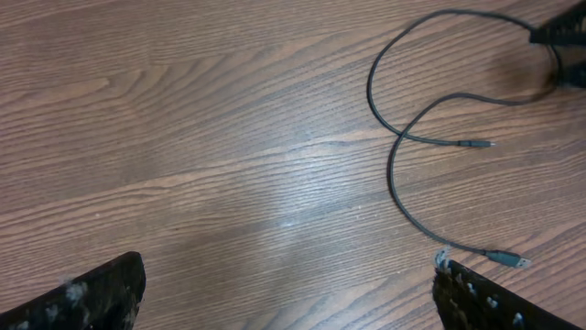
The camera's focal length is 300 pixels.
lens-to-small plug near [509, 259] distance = 324 millimetres.
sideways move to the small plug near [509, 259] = Right by 237 millimetres.
